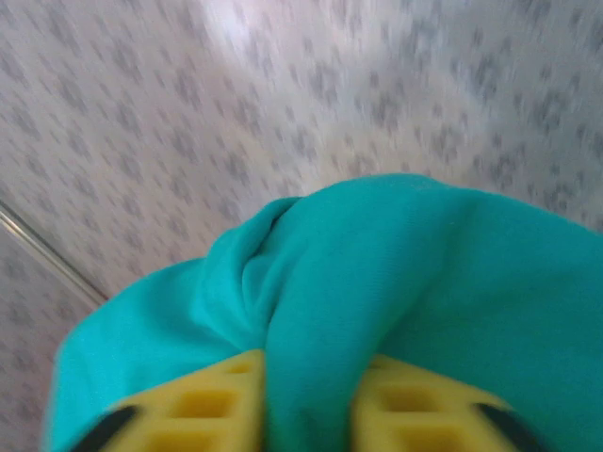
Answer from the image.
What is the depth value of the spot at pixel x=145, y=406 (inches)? 2.5in.
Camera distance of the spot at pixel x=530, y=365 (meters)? 0.093m.
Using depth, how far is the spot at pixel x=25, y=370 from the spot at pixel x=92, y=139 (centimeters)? 46.0cm.
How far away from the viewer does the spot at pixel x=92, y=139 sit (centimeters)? 57.4cm.
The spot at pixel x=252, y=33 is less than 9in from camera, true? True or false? False.
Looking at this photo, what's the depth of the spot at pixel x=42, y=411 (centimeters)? 69.0cm.
